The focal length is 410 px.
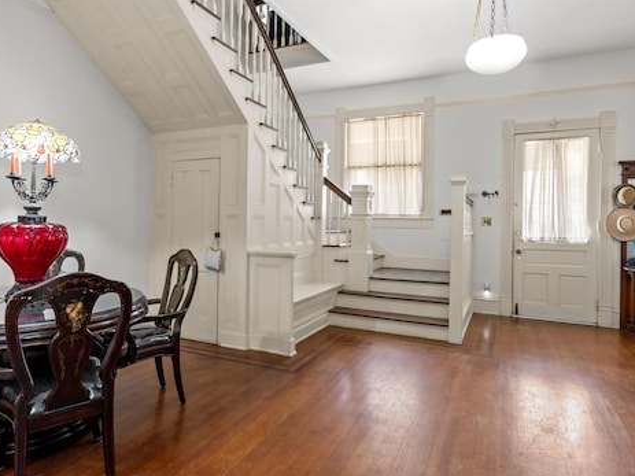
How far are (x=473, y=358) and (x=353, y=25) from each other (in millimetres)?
3777

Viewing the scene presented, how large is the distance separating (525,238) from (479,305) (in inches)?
44.1

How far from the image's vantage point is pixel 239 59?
4030 millimetres

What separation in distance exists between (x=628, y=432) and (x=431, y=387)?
1.19 metres

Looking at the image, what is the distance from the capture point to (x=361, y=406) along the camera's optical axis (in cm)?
296

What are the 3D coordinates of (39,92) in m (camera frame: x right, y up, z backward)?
(-2.38, 1.24, -3.29)

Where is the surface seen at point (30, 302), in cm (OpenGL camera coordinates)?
(-116, -26, -159)

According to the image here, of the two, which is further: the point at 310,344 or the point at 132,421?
the point at 310,344

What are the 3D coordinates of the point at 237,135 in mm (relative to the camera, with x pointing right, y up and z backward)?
(-811, 1041, -4061)

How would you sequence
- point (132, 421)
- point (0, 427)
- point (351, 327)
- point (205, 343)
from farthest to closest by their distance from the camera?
point (351, 327), point (205, 343), point (132, 421), point (0, 427)

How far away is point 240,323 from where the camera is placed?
13.6ft

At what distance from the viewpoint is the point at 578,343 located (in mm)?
4702

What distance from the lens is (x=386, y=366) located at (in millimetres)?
3774

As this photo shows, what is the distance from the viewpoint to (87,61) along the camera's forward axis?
3.70m

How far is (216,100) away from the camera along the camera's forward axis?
3.82m

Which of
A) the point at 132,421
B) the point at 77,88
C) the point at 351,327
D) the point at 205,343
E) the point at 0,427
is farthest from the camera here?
the point at 351,327

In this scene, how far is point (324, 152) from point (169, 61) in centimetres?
250

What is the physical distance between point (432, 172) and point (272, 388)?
4277 mm

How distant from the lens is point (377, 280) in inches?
212

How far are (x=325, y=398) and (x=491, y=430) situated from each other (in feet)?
3.57

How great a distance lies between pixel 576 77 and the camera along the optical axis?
5549 mm

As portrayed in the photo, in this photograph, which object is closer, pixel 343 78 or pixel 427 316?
pixel 427 316

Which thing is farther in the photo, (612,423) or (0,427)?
(612,423)
